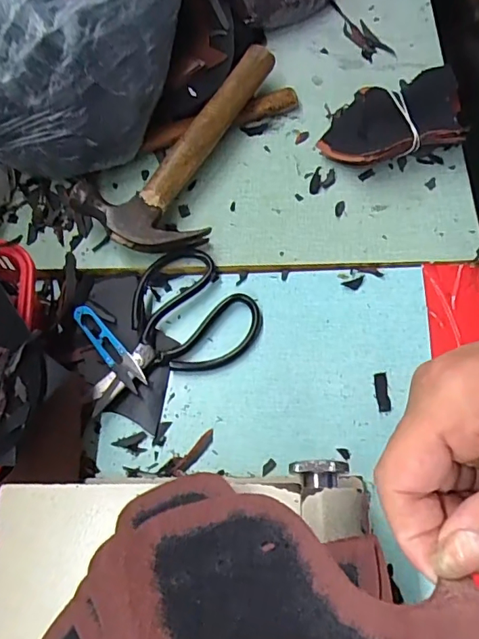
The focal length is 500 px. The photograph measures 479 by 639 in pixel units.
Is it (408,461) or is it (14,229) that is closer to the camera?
(408,461)

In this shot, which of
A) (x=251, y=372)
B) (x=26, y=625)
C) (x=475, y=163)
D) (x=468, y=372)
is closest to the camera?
(x=468, y=372)

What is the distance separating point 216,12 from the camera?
1.774 feet

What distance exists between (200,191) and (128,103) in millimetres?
106

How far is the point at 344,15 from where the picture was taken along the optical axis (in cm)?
58.1

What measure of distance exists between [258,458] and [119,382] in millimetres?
138

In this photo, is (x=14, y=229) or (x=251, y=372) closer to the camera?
(x=251, y=372)

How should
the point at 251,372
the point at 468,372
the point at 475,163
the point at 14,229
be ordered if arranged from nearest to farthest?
the point at 468,372 → the point at 251,372 → the point at 14,229 → the point at 475,163

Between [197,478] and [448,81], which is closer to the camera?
[197,478]

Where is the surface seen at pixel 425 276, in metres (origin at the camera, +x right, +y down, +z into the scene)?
(0.177, -0.041, 0.477)

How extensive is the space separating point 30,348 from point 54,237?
0.546 feet

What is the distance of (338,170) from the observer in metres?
0.514

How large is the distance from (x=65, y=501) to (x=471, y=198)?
46.0cm

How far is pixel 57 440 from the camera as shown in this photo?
1.306 ft

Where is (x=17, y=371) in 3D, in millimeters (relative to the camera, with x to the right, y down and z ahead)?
(-162, 38, 366)

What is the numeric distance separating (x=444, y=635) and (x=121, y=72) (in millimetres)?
463

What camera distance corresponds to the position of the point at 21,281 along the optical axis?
1.369 ft

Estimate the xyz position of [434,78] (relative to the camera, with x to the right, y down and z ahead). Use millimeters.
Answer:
(202, -250, 519)

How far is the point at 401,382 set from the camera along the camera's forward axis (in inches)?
17.41

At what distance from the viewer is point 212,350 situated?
1.519 ft

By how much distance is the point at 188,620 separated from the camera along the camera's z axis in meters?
0.145

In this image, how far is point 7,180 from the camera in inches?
19.81

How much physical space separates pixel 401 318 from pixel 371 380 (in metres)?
0.068
